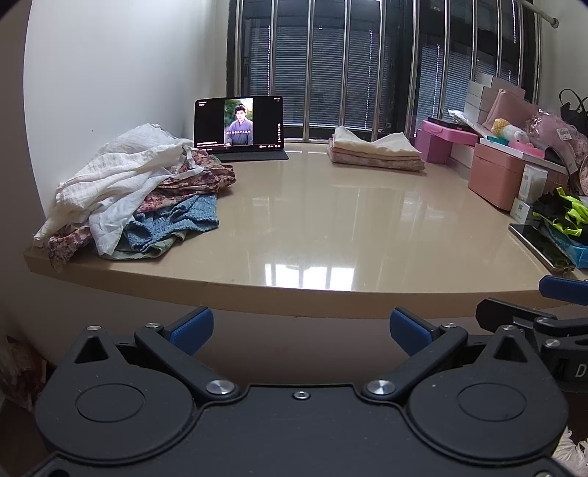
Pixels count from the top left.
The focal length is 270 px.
(1) Measure the straight-line distance from pixel (x=283, y=73) to pixel (x=220, y=120). Report lengths in m. Round it.
Solution: Approximately 0.32 metres.
(2) how far is it pixel (x=414, y=123) to pixel (x=323, y=33)
Report lengths in m. Round it.
Solution: Approximately 0.49 metres.
(3) Depth estimate for pixel (x=474, y=199), please. Report lengths in m. Round it.
Solution: Approximately 0.56 metres.
(4) Estimate the distance from the camera to pixel (x=323, y=33). Report lengths in m. Round it.
Solution: Approximately 0.78 metres.
